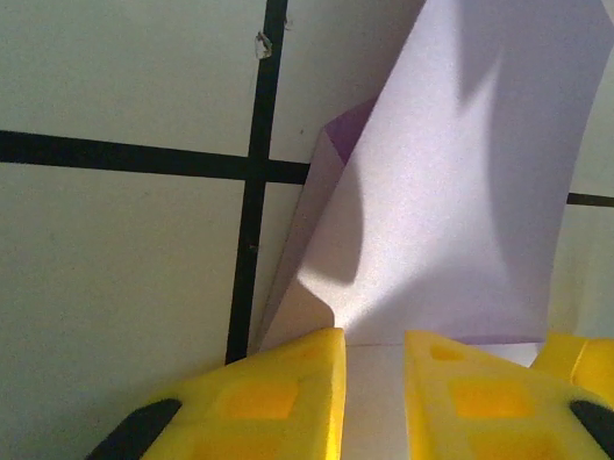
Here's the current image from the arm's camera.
> For alignment with the paper at (x=435, y=232), is a left correction of the hand required? True or false?
false
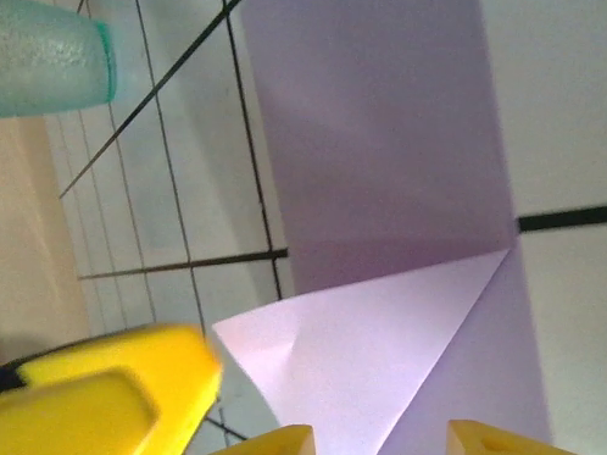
> For alignment with the translucent teal cup, is a left correction of the hand required? True or false?
true
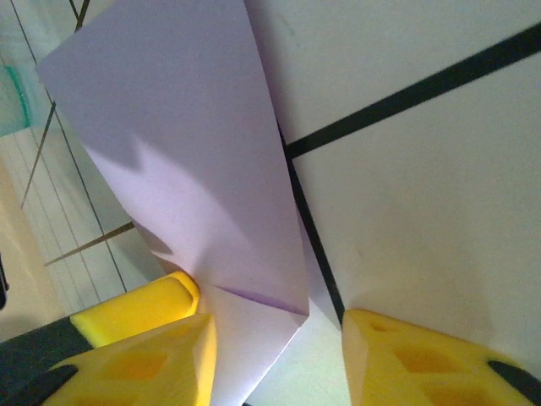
> For alignment with the paper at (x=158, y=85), is a left correction of the hand required? True or false?
true
